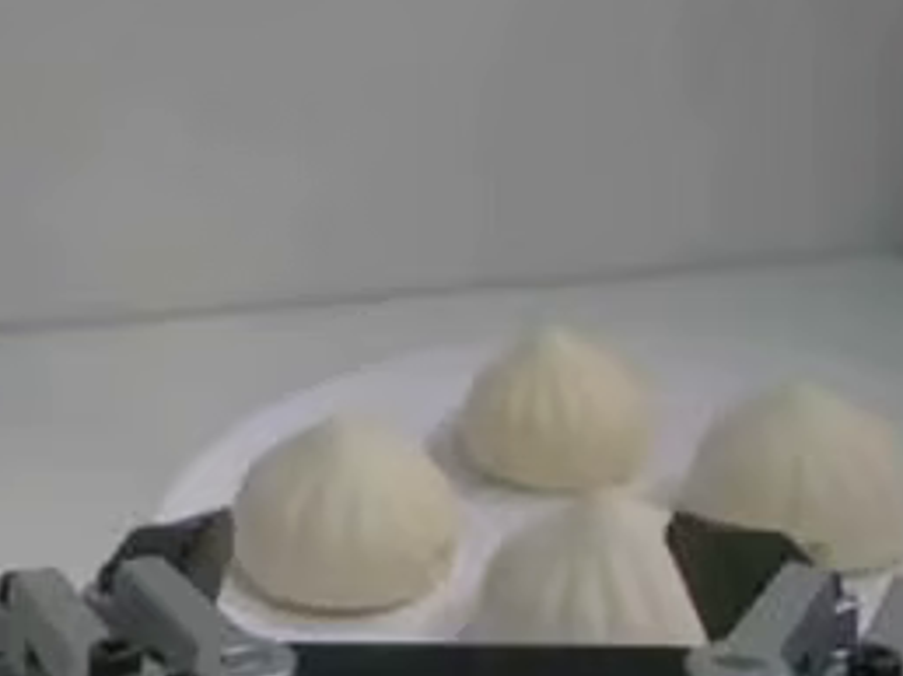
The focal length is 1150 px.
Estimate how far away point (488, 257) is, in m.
0.725
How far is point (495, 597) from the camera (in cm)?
32.6
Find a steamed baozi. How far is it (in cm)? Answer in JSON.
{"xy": [344, 506], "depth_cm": 36.3}
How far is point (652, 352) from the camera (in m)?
0.586
